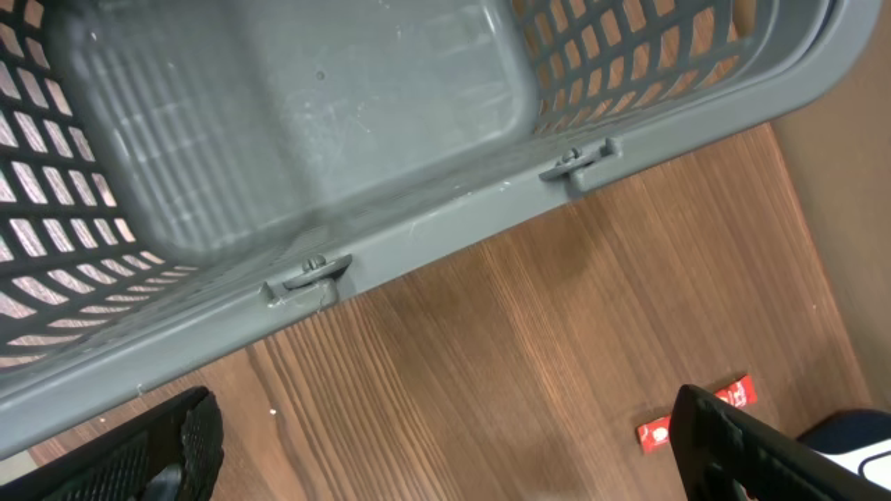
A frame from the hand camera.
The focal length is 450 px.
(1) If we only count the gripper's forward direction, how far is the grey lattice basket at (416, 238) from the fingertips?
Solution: 0.074 metres
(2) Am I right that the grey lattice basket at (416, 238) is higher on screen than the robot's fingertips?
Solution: yes
